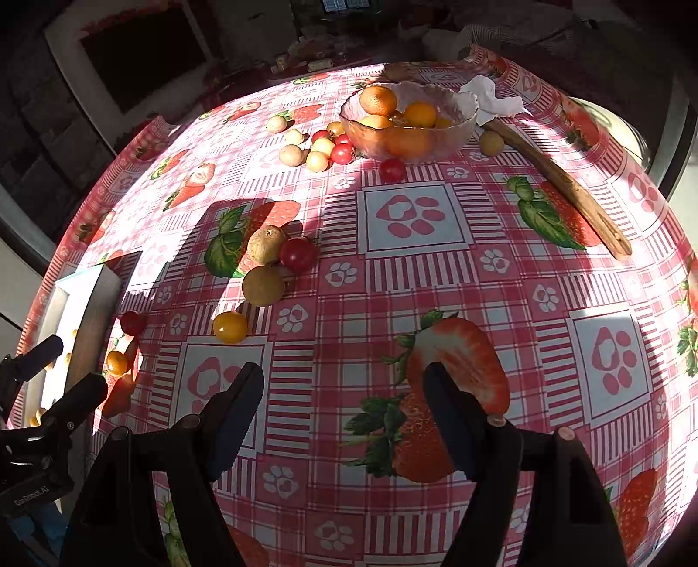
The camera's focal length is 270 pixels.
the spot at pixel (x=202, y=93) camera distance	2.112m.
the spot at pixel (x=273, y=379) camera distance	0.140m.
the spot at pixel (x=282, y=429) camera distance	0.125m.
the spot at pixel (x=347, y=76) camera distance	0.392m.
